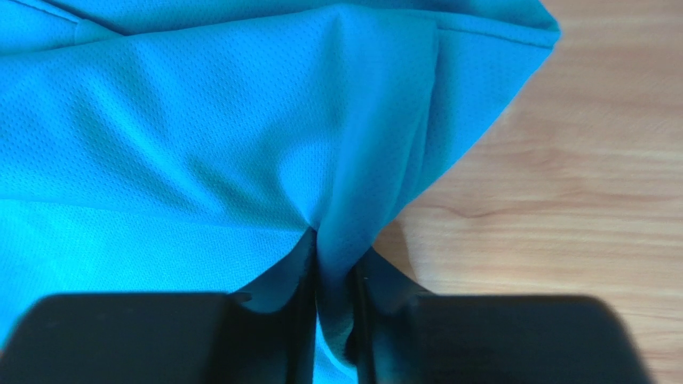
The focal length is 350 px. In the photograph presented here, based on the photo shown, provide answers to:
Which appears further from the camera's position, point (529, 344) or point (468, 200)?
point (468, 200)

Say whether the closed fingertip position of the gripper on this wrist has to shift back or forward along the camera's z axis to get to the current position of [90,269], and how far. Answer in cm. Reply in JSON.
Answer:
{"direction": "forward", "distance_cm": 2.3}

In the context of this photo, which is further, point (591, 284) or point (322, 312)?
point (591, 284)

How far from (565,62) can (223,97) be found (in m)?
0.118

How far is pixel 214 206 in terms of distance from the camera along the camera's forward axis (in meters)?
0.140

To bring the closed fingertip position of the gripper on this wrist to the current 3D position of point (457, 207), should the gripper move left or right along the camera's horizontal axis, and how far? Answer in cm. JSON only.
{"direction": "right", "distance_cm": 5.2}

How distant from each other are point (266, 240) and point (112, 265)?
8.5 centimetres

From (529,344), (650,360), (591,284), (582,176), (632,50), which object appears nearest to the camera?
(529,344)

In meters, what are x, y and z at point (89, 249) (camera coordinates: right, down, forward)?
(-0.122, 0.029, 0.167)

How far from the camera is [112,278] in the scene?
17.4 centimetres

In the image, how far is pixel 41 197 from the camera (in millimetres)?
135

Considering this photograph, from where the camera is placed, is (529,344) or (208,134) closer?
(529,344)

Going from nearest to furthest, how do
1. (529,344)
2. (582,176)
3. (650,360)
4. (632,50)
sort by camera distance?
1. (529,344)
2. (632,50)
3. (582,176)
4. (650,360)

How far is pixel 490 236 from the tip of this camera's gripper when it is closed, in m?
0.068

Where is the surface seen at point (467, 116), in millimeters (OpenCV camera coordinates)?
(46, -26, 120)

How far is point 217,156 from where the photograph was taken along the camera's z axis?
5.21 inches

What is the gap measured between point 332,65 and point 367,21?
0.059 feet

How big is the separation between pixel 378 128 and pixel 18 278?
0.659ft

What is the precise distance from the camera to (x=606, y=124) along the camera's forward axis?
122mm

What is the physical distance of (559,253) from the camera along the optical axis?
15.2 centimetres

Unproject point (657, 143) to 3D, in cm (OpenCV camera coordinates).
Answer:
(11.6, -1.7, 12.3)

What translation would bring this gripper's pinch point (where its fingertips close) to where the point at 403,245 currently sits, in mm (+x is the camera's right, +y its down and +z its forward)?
(31, 8, 10)

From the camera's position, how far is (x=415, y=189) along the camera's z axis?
0.130 metres

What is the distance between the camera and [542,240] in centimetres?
15.0

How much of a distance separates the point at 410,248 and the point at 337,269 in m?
0.059

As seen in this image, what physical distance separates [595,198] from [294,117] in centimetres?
12.4

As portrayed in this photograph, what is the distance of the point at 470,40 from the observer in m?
0.110
